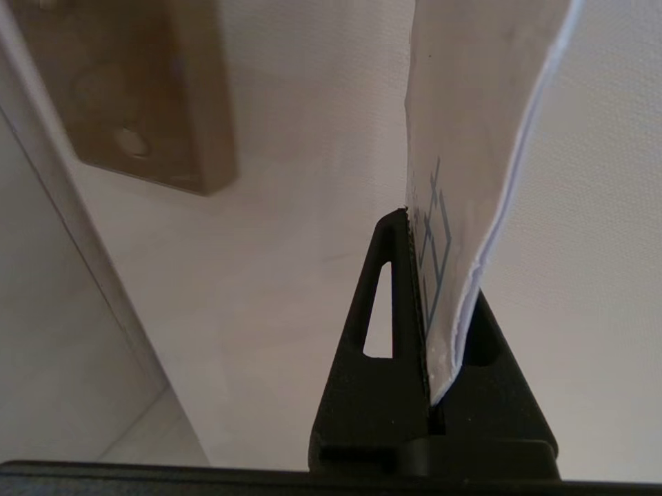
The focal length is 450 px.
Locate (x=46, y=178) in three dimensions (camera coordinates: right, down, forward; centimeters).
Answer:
(-35.6, -8.7, 58.6)

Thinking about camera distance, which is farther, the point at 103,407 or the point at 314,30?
the point at 103,407

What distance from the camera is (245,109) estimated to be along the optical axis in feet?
0.601

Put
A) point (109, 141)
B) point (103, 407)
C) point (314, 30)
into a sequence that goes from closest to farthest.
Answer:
point (314, 30), point (109, 141), point (103, 407)

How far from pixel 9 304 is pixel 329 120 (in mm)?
620

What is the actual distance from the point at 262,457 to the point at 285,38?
1.249 ft

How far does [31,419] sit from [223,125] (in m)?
0.744

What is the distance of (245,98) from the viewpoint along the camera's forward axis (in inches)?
7.07

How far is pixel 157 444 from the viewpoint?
0.916 meters

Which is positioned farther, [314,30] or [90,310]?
[90,310]

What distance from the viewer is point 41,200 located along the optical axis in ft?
1.943

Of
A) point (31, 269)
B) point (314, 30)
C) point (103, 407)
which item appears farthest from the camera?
point (103, 407)

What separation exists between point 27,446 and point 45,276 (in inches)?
11.83

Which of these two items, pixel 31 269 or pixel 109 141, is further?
pixel 31 269

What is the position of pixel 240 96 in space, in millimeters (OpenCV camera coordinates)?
(-36, -60, 179)

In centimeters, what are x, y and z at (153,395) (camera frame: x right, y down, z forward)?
(-37.1, 31.2, 96.1)

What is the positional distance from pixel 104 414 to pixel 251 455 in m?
0.563

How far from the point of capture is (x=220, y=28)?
16.3 centimetres

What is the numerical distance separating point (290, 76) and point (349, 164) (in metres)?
0.040

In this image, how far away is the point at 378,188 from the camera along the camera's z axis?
182 mm

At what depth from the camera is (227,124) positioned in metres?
0.188

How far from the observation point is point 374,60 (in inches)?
5.88

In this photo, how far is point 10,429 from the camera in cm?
69.2
